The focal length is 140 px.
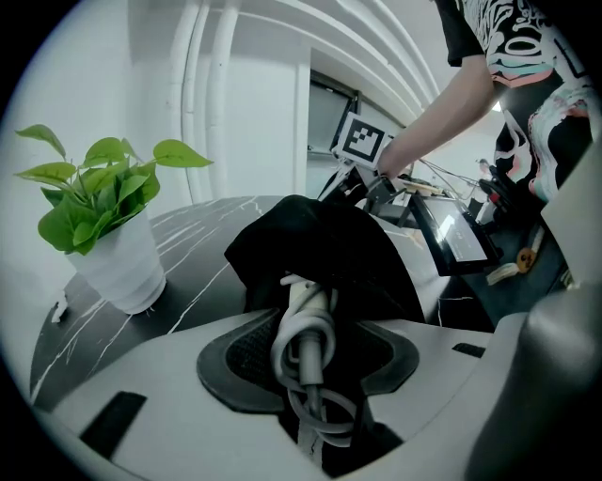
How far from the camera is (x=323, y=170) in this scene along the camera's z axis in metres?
1.507

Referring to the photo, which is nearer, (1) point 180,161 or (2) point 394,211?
(1) point 180,161

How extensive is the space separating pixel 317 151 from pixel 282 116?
67.5 centimetres

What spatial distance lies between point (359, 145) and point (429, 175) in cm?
310.9

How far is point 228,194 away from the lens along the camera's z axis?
2.195ft

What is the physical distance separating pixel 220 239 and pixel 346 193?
0.810 ft

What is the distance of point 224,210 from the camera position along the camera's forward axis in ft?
1.215

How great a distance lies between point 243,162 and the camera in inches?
29.04

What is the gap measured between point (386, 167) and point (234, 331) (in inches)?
11.36

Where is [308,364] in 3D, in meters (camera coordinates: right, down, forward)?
(0.003, 0.065, 0.061)

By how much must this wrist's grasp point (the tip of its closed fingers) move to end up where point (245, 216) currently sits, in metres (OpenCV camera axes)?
(-0.152, -0.114, 0.227)

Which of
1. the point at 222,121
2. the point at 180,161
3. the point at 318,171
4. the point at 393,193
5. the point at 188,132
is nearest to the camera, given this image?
the point at 180,161

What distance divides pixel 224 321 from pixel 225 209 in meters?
0.383

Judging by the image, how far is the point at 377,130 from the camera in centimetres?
16.2

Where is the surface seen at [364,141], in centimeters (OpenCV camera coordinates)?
(9.0, -14.7, 17.5)

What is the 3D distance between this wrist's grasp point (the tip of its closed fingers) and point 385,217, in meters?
1.240

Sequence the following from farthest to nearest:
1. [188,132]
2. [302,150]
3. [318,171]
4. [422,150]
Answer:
[318,171] > [302,150] > [188,132] > [422,150]

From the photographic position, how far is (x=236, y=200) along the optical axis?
45.3 centimetres

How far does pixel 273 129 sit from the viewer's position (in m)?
0.760

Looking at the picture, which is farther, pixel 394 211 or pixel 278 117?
pixel 394 211

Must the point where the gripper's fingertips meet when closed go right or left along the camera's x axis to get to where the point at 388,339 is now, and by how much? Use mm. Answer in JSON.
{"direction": "right", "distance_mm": 30}

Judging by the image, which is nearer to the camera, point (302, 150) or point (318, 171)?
point (302, 150)

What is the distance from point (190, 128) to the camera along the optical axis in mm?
411

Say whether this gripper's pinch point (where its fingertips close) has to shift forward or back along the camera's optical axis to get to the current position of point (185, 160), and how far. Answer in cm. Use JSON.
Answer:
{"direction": "forward", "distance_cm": 3.3}

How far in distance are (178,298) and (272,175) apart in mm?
938

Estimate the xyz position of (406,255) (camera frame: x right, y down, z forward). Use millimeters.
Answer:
(181, 25, 216)

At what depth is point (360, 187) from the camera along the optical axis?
23.1cm
